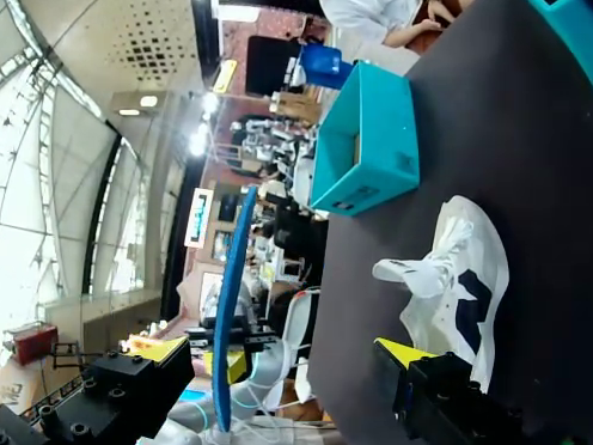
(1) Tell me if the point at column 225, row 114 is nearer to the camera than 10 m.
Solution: Yes
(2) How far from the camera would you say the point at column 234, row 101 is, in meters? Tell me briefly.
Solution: 6.13 m.
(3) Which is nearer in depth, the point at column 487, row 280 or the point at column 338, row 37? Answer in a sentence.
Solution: The point at column 487, row 280 is in front.
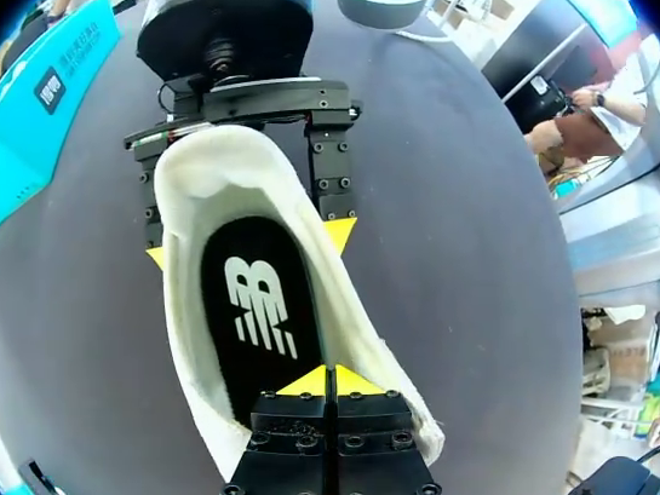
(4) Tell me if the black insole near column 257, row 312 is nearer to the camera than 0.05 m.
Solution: No
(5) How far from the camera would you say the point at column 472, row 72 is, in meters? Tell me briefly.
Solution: 0.31 m.
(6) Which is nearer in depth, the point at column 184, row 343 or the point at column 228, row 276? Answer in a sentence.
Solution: The point at column 184, row 343 is in front.
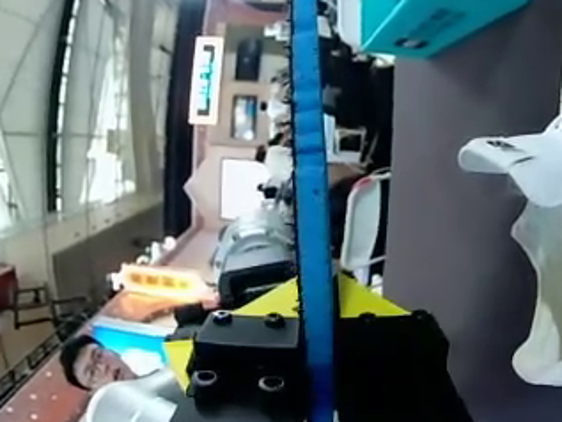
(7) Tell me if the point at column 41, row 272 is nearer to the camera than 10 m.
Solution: Yes
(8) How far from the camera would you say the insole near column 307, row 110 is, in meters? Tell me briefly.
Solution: 0.09 m.
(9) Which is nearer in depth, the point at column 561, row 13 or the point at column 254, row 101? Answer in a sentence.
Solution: The point at column 561, row 13 is in front.
